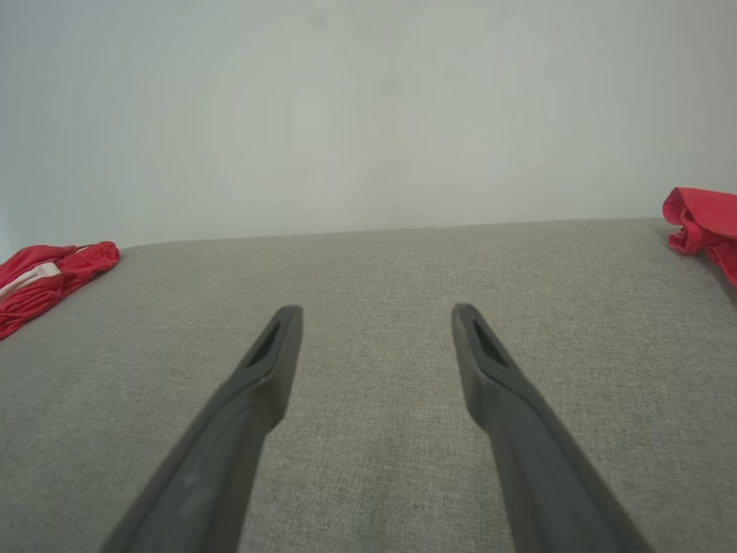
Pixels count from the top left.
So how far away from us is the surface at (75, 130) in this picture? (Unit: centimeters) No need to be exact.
71
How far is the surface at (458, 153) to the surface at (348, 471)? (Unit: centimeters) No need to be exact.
45
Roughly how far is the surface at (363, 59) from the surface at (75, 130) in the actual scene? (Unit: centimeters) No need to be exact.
58
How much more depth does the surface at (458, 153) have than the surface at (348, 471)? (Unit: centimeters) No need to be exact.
34
